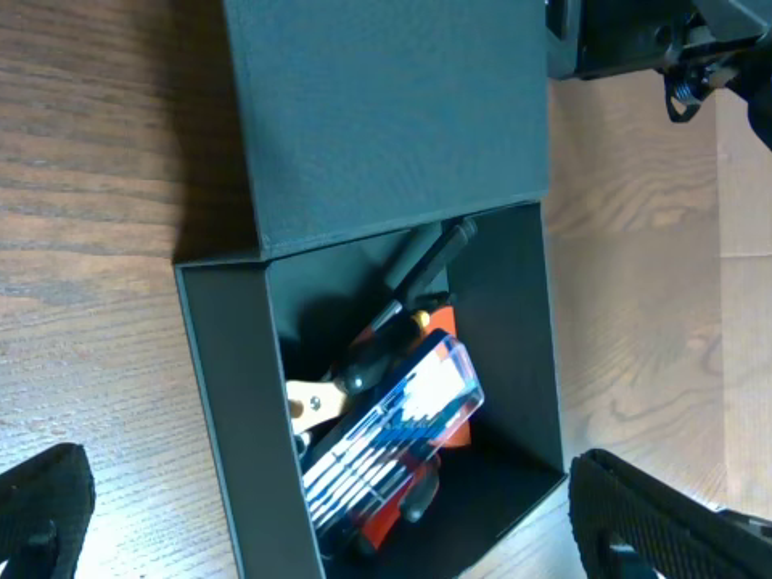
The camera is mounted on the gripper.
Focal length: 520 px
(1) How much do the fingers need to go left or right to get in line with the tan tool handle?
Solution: It comes to 0.8 cm to the left.
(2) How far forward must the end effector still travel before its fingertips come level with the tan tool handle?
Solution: The tan tool handle: 13.8 cm.
